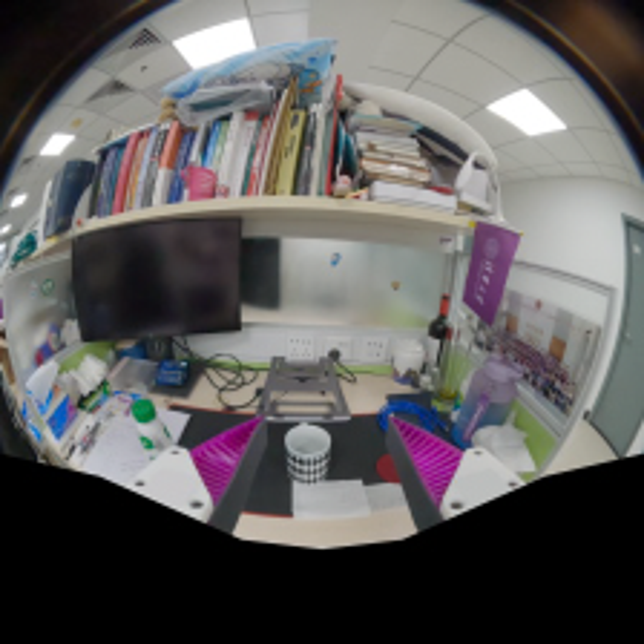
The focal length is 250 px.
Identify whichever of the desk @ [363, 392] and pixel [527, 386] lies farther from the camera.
the desk @ [363, 392]

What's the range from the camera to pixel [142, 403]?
29.5 cm

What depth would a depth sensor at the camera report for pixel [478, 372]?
45.8 cm

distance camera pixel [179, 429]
48.3 cm

